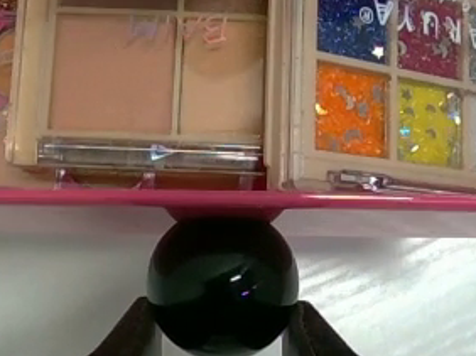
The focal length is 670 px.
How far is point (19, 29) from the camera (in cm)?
14.4
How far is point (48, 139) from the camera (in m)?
0.141
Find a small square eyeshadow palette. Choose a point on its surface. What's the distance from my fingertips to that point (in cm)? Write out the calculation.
Where the fingertips would meet: at (224, 315), depth ≈ 14.9 cm
Small square eyeshadow palette: at (140, 63), depth ≈ 14.4 cm
Ahead = object depth - fingertip depth = 14.4 - 14.9 = -0.5 cm
Right of the fingertips ≈ -1.8 cm
Down from the fingertips ≈ -5.5 cm
Distance = √(ahead² + right² + down²) = √((-0.5)² + (-1.8)² + (-5.5)²) = 5.8 cm
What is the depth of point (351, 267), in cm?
22.8
